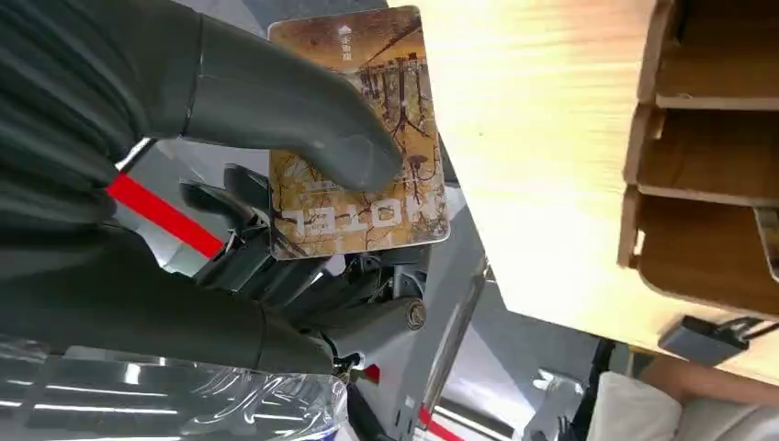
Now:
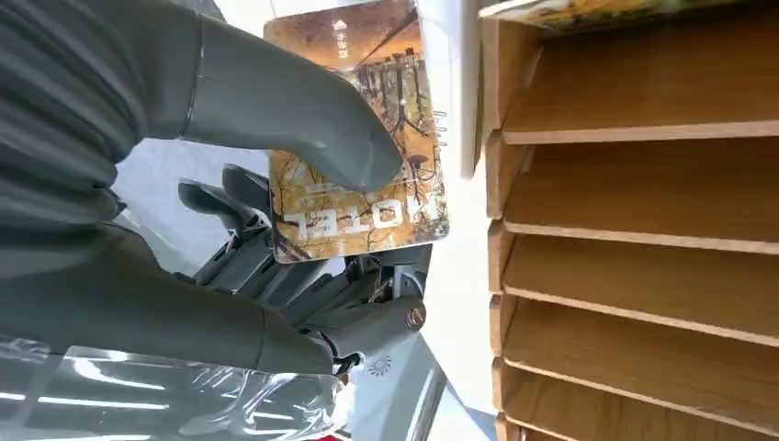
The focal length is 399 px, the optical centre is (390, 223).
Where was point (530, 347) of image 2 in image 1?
[691, 85]
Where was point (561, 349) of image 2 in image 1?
[736, 81]
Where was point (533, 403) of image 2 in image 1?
[673, 172]
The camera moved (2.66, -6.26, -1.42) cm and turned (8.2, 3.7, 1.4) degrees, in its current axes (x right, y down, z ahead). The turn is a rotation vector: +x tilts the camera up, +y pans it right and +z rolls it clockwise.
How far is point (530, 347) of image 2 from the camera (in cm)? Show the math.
In image 1: (691, 85)
Lens distortion: small
Corrected for the turn = (691, 85) rotated by (-8.2, -3.7, -1.4) degrees = (640, 144)
Disparity in y = 144 - 347 = -203 px
Pixels from centre = 144 - 223 = -79 px
Depth = (focal length * move down - pixels from centre * move ahead) / disparity = (399 * (-6.26) - (-79) * (-1.42)) / (-203) = (-2497.74 - 112.18) / (-203) = -2609.92 / (-203) = 12.9 cm
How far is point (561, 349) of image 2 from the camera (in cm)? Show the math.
In image 1: (736, 81)
Lens distortion: small
Corrected for the turn = (736, 81) rotated by (-8.2, -3.7, -1.4) degrees = (679, 141)
Disparity in y = 141 - 349 = -208 px
Pixels from centre = 141 - 223 = -82 px
Depth = (focal length * move down - pixels from centre * move ahead) / disparity = (399 * (-6.26) - (-82) * (-1.42)) / (-208) = (-2497.74 - 116.44) / (-208) = -2614.18 / (-208) = 12.6 cm
